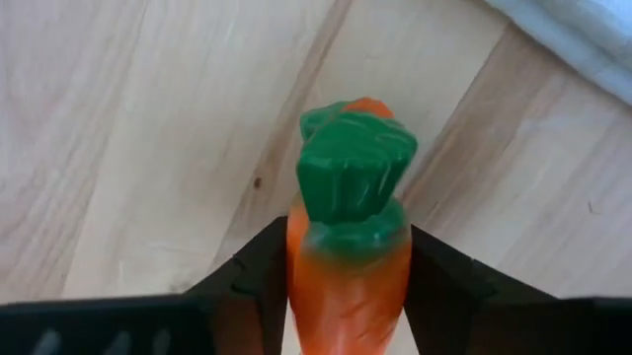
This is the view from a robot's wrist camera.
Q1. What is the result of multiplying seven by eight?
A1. Seven multiplied by eight equals fifty-six.

Q2. How far apart, point to point, are the orange carrot at (348, 276) and the spot at pixel (44, 77)?
A2. 4 in.

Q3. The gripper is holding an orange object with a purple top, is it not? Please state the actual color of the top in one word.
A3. Green.

Q4. The spot at pixel (608, 102) — depth?
A4. 4 in.

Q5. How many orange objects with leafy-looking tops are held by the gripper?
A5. The gripper is holding one such object.

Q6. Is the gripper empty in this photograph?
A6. No, it is not.

Q7. The spot at pixel (569, 258) — depth?
A7. 4 in.

